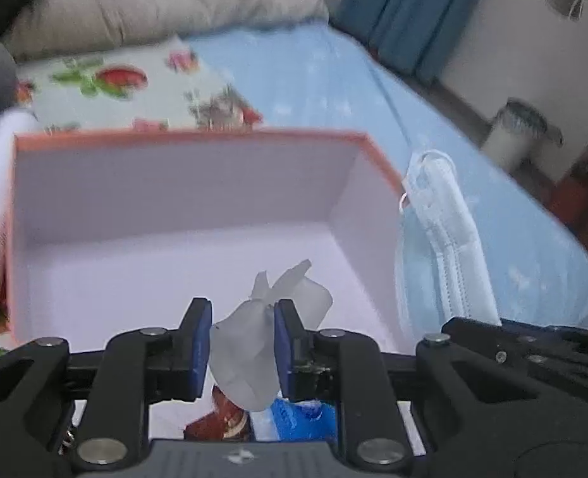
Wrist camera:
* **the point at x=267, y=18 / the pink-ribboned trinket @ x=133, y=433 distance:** can't see any pink-ribboned trinket
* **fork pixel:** not in frame
* **camera-nearest of the crumpled white tissue and the point at x=223, y=79:** the crumpled white tissue
* **open box pixel:** x=180, y=196
